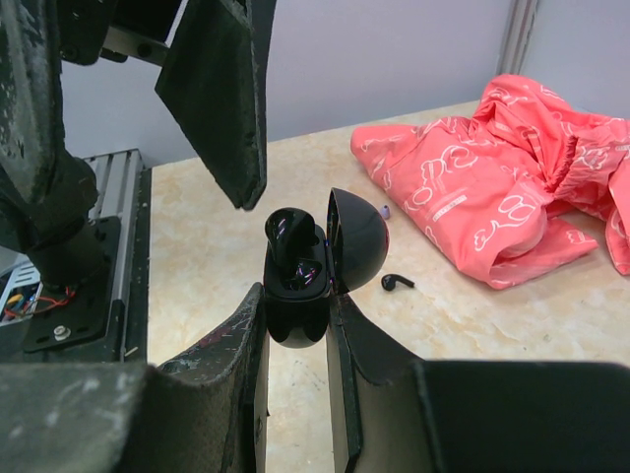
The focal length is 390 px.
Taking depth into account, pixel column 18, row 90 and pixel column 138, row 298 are 37 centimetres apart.
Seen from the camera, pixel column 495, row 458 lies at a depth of 3 centimetres.
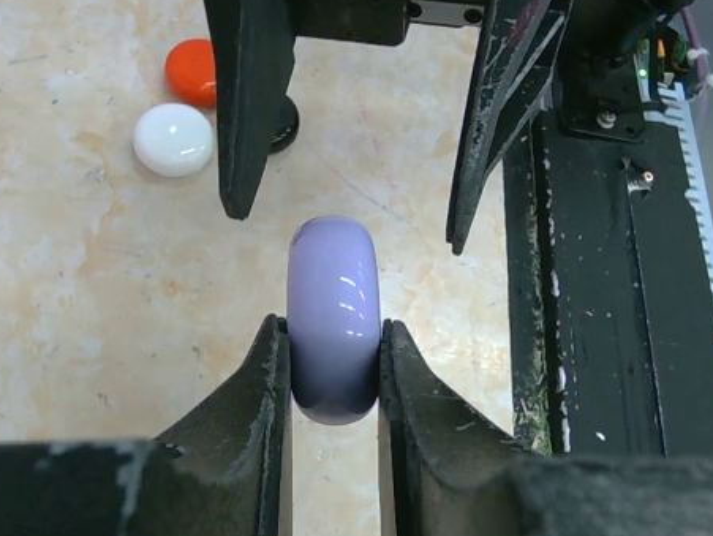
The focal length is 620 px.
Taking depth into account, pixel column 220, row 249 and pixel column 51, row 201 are 10 centimetres apart.
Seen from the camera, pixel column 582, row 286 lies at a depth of 41 centimetres.
